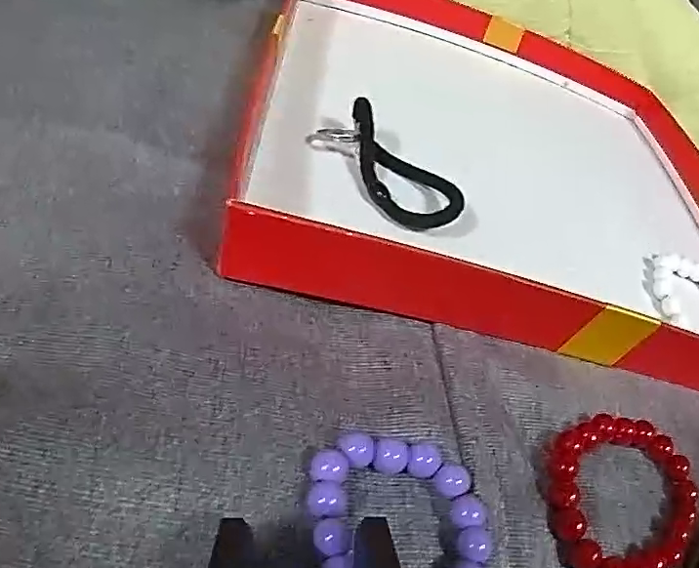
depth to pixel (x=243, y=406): 0.15 m
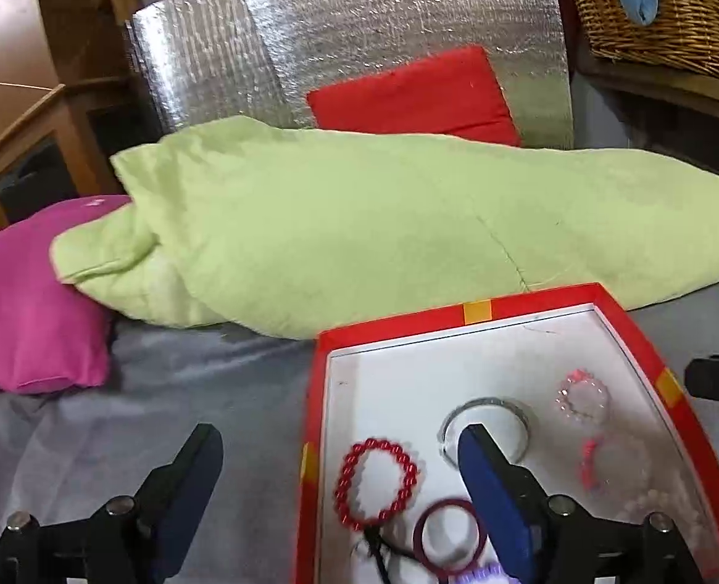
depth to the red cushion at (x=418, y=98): 0.72 m
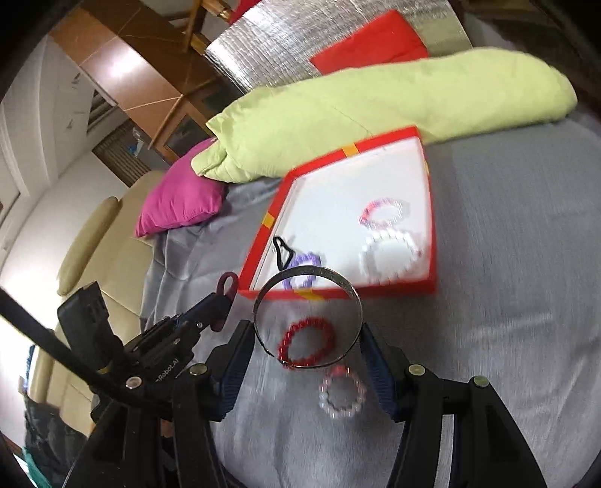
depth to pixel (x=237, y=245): 0.47 m
